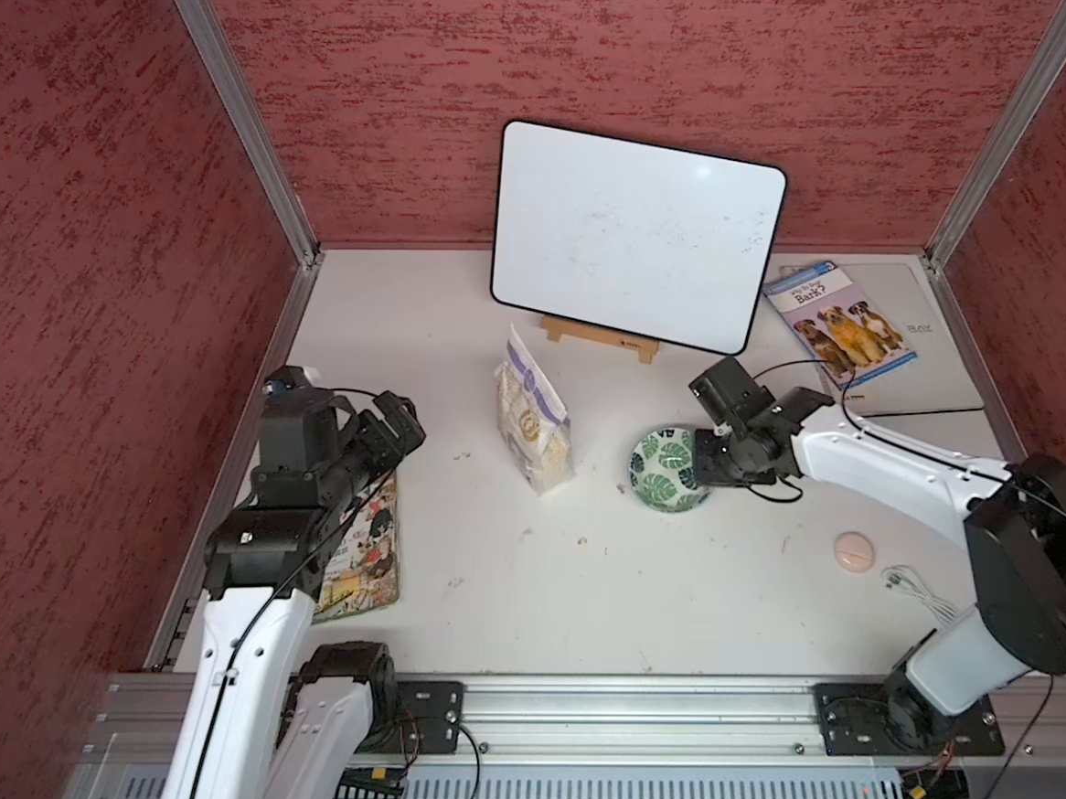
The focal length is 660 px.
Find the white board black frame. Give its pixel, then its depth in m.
(673, 245), 0.983 m
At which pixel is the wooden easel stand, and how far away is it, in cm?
(645, 348), 104.2 cm
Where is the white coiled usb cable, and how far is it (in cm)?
(896, 576), 84.9 cm
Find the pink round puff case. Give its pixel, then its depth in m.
(856, 551), 0.871 m
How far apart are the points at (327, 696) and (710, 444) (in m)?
0.48
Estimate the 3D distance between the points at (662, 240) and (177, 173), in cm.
67.3
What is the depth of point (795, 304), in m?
1.12
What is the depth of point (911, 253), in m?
1.25
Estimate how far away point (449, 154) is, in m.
1.11
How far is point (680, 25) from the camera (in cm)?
93.4
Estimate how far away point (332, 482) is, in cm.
58.8
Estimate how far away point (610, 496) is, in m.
0.92
